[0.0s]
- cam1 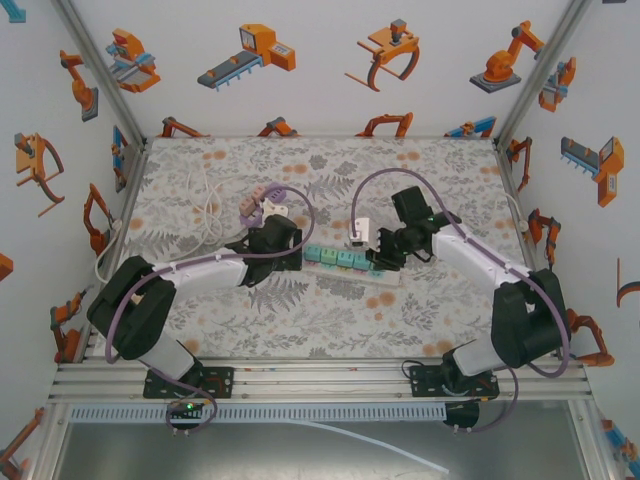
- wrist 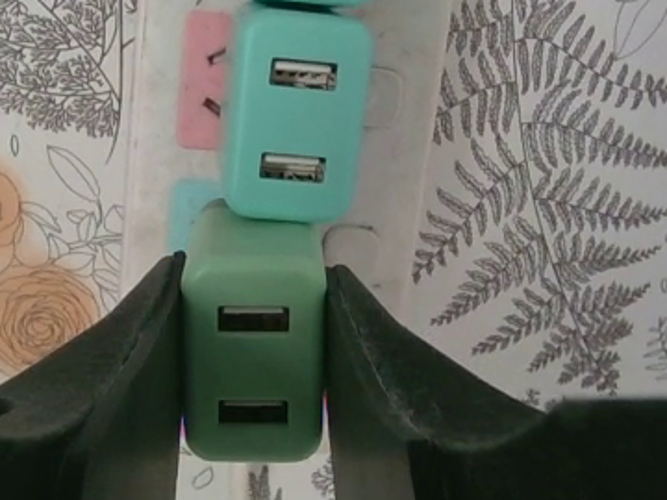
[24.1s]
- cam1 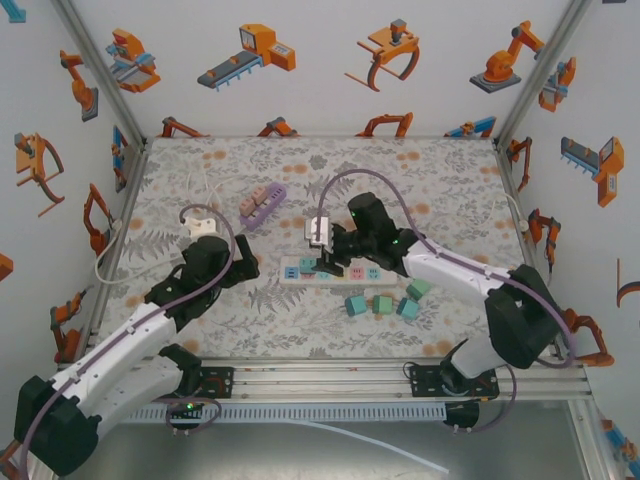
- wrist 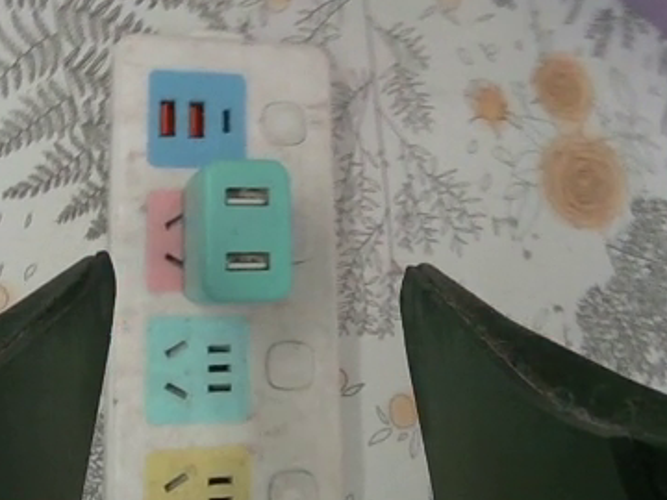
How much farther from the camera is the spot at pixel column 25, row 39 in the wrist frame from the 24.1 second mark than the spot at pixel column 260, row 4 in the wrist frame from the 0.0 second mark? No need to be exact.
0.12 m.
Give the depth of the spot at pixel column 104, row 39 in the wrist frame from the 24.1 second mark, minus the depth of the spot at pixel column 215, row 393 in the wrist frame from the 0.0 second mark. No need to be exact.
0.14 m.
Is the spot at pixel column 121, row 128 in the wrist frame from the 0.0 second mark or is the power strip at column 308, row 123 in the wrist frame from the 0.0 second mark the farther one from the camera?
The spot at pixel column 121, row 128 in the wrist frame from the 0.0 second mark.
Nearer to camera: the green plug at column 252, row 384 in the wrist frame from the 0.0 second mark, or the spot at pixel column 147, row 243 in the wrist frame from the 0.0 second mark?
The green plug at column 252, row 384 in the wrist frame from the 0.0 second mark.
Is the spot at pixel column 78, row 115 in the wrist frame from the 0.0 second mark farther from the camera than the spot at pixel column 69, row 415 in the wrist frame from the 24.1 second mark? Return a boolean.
True
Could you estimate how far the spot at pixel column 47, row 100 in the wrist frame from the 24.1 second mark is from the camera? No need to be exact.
Approx. 0.26 m.
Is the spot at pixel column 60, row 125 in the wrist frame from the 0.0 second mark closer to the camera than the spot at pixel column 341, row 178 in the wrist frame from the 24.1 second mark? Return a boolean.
True
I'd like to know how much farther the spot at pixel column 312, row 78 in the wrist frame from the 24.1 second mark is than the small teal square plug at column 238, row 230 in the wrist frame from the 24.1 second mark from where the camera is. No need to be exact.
Approx. 0.06 m.
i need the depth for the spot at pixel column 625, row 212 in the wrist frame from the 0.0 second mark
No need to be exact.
Approx. 0.24 m.
